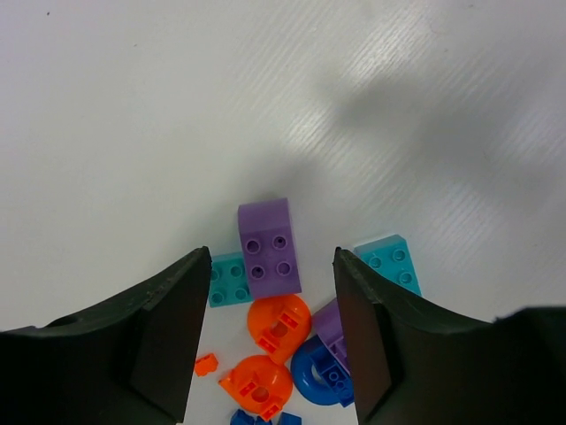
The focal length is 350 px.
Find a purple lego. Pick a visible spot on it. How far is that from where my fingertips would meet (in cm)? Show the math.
Where the fingertips would meet: pixel (270, 256), depth ≈ 14.9 cm
Purple lego: pixel (263, 221), depth ≈ 21.0 cm
Ahead = object depth - fingertip depth = 21.0 - 14.9 = 6.1 cm
Right of the fingertips ≈ -0.7 cm
Down from the fingertips ≈ -1.3 cm
Total distance = √(ahead² + right² + down²) = √(6.1² + (-0.7)² + (-1.3)²) = 6.3 cm
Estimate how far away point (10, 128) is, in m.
0.24
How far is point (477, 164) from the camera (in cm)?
23.4
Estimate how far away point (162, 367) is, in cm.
9.2
